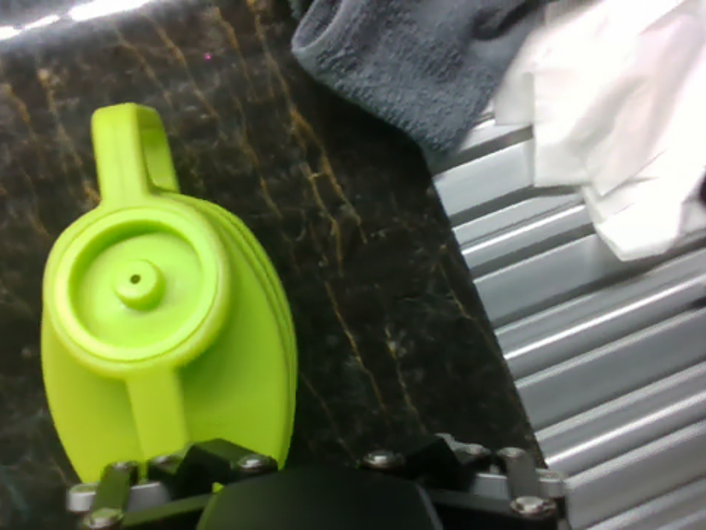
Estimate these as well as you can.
Q: How far does the camera sit from the point at (503, 348)? Measure in centimetres. Round it.
A: 48
Q: The point at (491, 209) is how far from the camera? Measure in centimetres. Round it.
A: 47
Q: Estimate how far from the lens the point at (669, 357) is. Measure in centimetres. Round it.
A: 49
Q: From the point at (491, 209), how far is the point at (503, 348)? Measure in centimetres. Round it.
A: 10
Q: What depth does the camera see the point at (355, 384) at? Measure in centimetres. Round it.
A: 46
Q: Give me the depth of the point at (377, 106). Measure in centimetres. Round it.
A: 41
Q: Determine the distance from the point at (319, 97) to the point at (546, 172). Measure in centimetres. Round it.
A: 17
